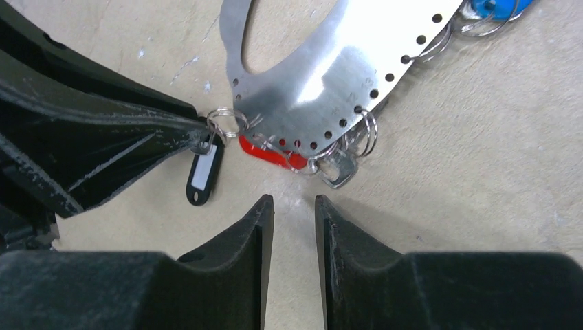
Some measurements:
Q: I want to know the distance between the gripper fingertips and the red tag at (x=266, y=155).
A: 3.5 centimeters, roughly.
